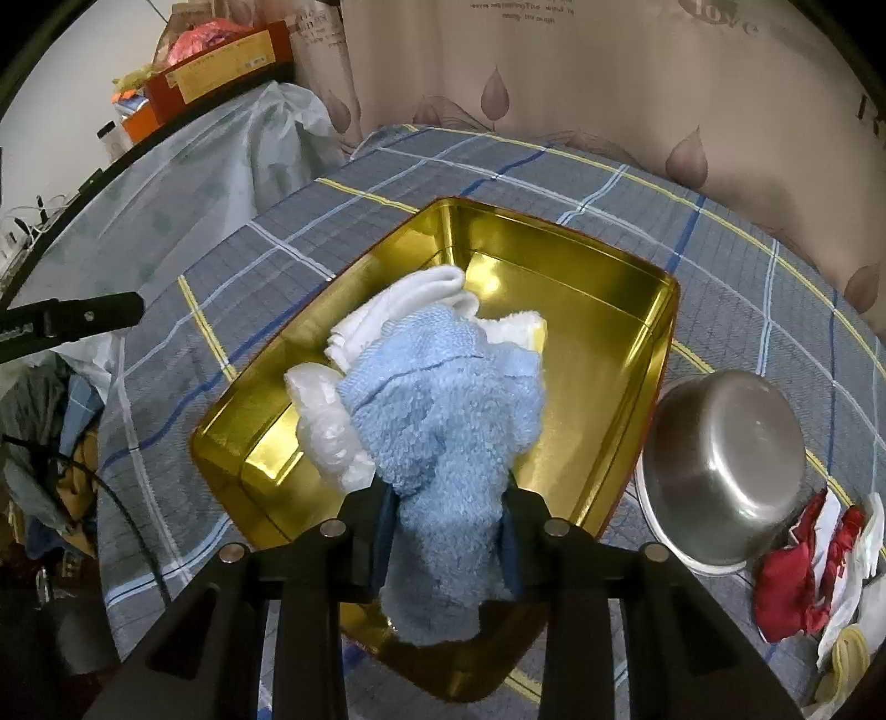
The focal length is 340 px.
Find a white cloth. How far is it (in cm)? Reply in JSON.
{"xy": [441, 283], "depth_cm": 17.4}
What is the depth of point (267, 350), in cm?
16.4
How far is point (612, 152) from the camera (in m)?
0.320
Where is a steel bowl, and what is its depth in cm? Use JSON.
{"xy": [721, 463], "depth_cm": 11.3}
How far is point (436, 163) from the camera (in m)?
0.363
